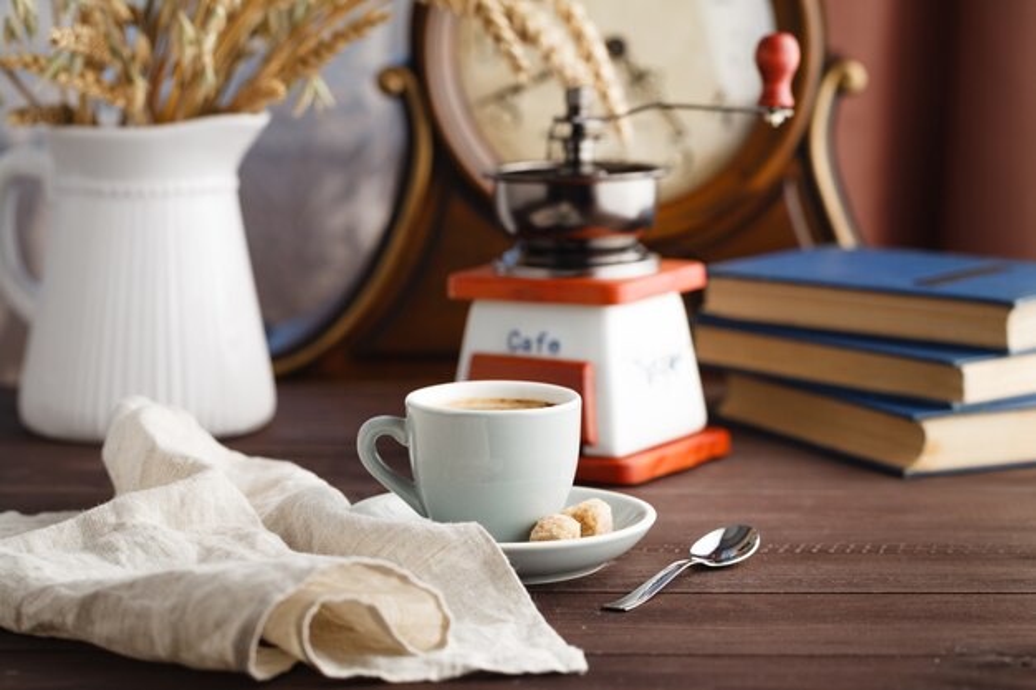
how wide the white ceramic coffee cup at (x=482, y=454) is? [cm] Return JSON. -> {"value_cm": 8.3}
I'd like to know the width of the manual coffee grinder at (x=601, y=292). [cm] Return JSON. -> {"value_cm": 11.3}
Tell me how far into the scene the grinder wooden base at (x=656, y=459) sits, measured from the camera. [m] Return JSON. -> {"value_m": 1.020}
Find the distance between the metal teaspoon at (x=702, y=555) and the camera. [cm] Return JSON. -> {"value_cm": 88.5}
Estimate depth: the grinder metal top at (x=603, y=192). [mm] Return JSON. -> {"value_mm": 1010}
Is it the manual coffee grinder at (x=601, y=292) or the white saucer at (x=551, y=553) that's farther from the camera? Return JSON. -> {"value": "manual coffee grinder"}
